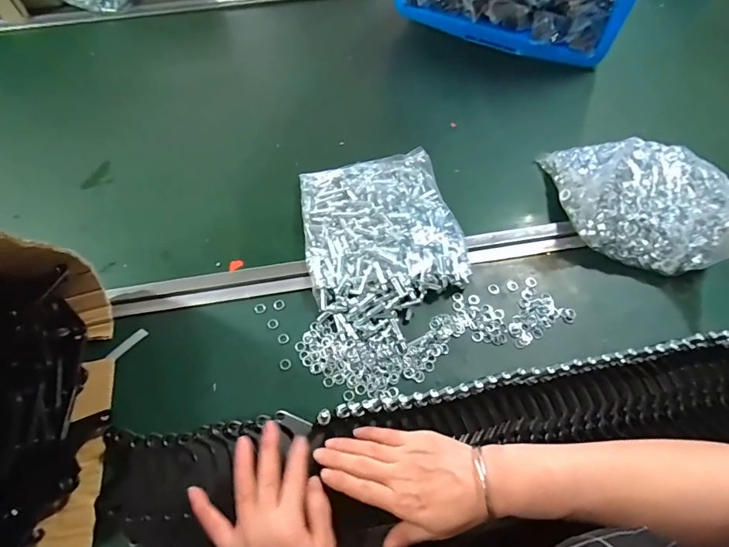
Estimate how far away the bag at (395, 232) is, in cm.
55.6
